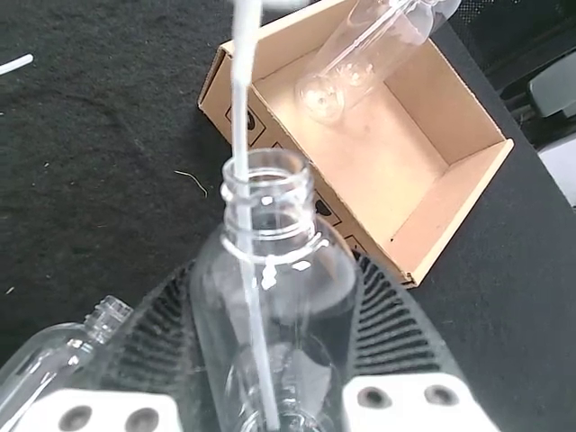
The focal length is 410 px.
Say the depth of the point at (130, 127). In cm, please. Roughly 22.7 cm
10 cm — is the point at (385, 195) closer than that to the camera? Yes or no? No
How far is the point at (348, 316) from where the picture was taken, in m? Roughly 0.104 m
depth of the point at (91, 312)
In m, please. Roughly 0.189 m
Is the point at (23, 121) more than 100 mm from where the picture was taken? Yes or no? Yes
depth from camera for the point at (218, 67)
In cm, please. Roughly 22.2 cm
